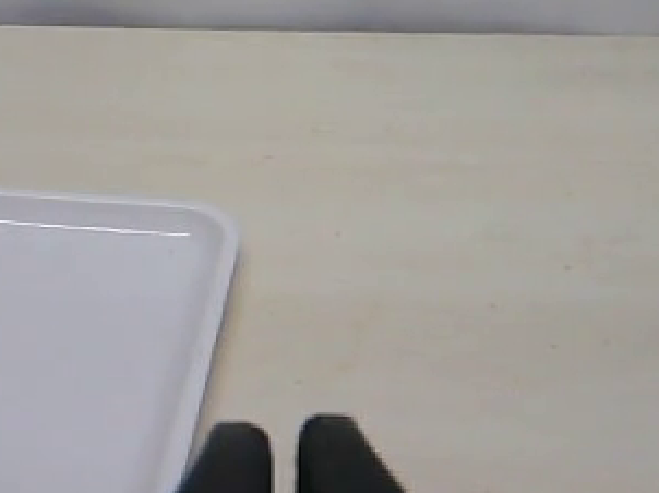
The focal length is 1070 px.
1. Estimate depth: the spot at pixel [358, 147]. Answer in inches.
22.7 in
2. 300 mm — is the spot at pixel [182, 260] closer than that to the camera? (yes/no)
no
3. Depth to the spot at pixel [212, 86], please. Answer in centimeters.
63.2 cm
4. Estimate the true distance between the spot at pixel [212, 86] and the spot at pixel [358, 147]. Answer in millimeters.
109 mm
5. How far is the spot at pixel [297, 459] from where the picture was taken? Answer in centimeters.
10.7 cm
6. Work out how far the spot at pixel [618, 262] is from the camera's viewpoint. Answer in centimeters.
49.8 cm
